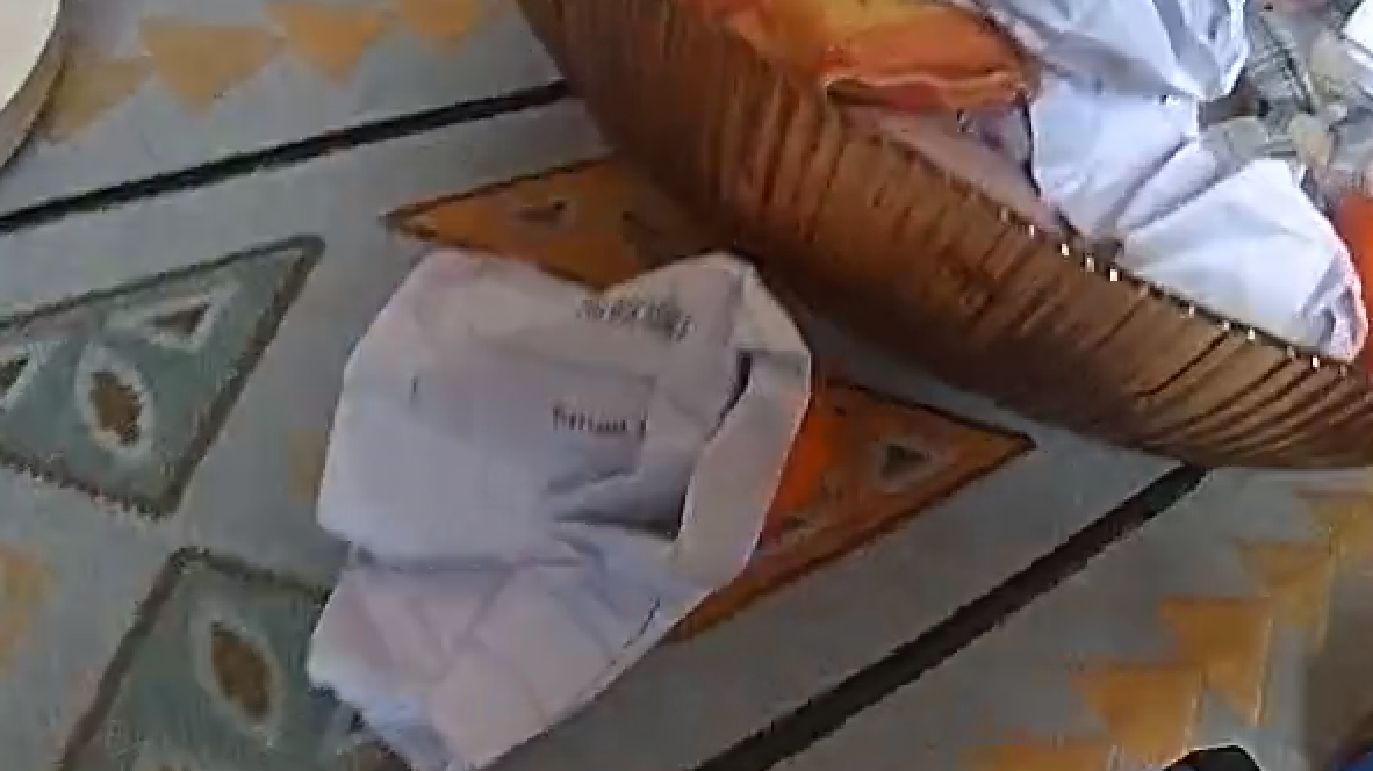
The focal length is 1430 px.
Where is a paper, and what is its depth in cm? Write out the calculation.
Pixel: (554, 465)
Edge pixels: (546, 727), (572, 287)
Apparent size = sqrt((572 - 546)**2 + (727 - 287)**2) = 441 px
Actual size ~ 5.6 cm
Depth = focal length * actual size / apparent size = 1430 * 5.6 / 441 = 18.2 cm
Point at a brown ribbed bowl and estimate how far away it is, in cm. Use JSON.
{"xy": [851, 226], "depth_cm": 18.1}
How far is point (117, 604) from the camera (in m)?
0.18
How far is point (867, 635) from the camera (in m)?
0.21
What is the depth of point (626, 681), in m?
0.19
